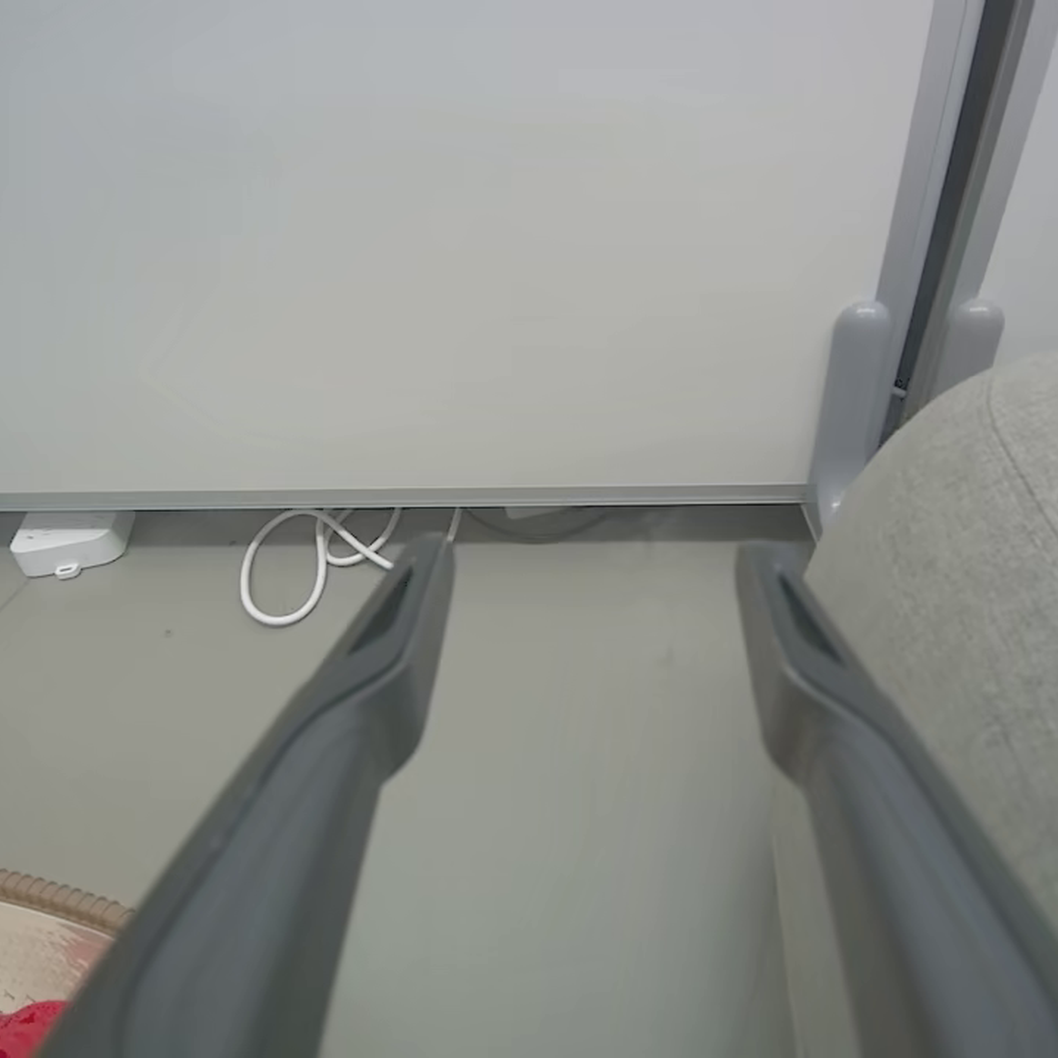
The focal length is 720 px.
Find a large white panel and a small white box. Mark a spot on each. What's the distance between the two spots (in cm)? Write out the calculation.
Large white panel: pixel (297, 249), depth ≈ 50.1 cm
Small white box: pixel (69, 542), depth ≈ 67.0 cm
Difference across the image ≈ 36.2 cm
Depth difference = 67.0 − 50.1 = 16.9 cm
Straight-line distance = √(difference across the image² + depth difference²) = √(36.2² + 16.9²) = 40.0 cm
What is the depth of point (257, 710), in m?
0.548
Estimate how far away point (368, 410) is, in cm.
58.4
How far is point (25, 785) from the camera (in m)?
0.501
